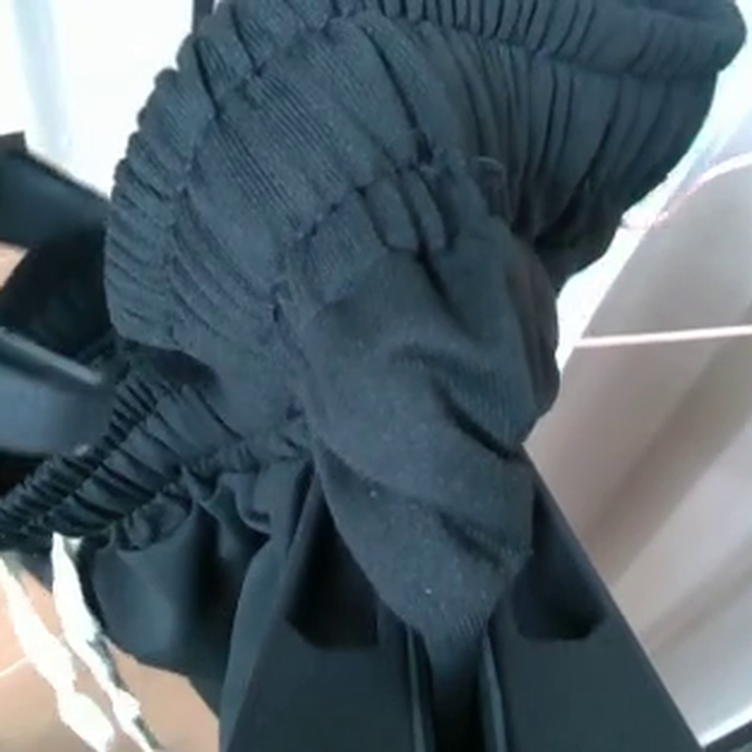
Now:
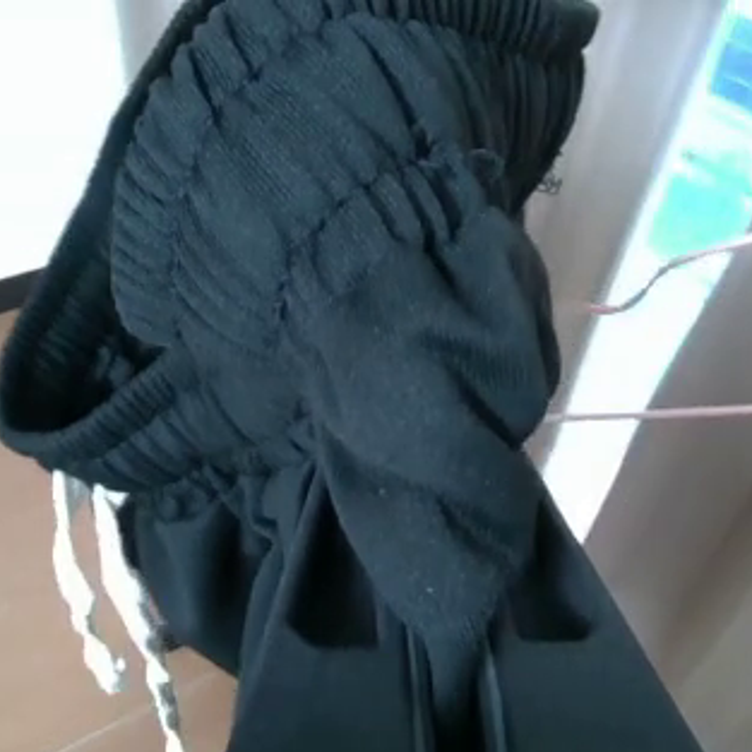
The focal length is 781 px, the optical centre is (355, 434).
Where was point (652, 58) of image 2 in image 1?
out of view
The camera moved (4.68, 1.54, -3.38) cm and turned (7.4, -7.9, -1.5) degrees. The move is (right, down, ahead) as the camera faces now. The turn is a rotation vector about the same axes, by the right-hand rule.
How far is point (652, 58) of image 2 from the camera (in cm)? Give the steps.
In image 1: out of view, so can't triangulate
Depth ~ 64.5 cm
